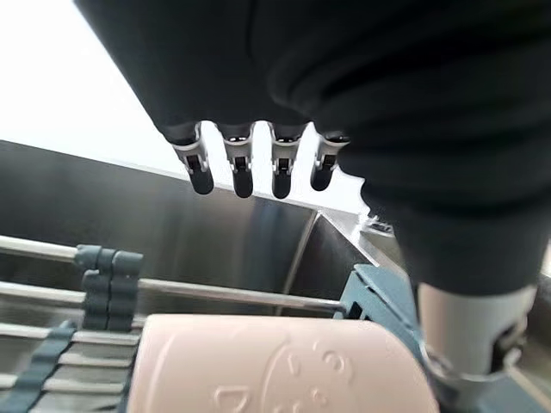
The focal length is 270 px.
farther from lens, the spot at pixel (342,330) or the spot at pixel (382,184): the spot at pixel (342,330)
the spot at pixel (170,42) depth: 6.3 cm
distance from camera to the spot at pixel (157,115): 8.8 cm
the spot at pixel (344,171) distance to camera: 7.8 cm
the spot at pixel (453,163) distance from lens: 5.9 cm
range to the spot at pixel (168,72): 7.1 cm
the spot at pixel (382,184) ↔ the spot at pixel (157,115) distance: 7.3 cm
